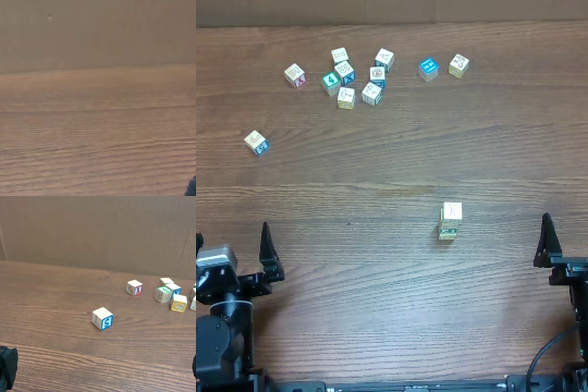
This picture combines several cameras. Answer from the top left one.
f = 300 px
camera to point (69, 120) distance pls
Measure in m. Around 0.466 m.
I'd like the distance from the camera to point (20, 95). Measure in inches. About 20.9 in from the camera.
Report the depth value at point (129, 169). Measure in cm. 37.7 cm.
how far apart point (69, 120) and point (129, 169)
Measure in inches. About 5.1 in.
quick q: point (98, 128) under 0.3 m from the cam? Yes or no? No
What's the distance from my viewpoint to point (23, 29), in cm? It's 58.1 cm away.
